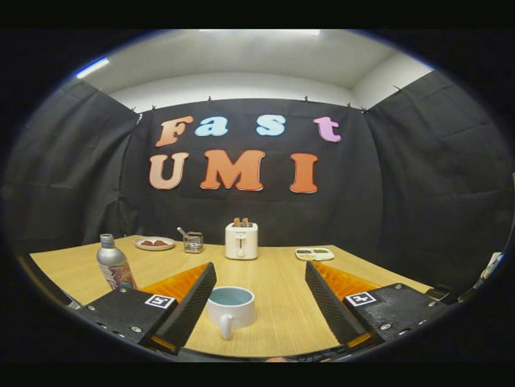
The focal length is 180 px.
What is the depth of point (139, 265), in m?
0.470
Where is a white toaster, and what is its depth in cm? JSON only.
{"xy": [241, 235], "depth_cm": 64.1}
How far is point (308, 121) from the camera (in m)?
0.956
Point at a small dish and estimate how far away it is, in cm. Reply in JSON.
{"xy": [142, 240], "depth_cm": 74.4}
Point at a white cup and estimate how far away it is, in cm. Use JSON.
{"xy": [231, 300], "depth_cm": 28.2}
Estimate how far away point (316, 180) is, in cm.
92.7
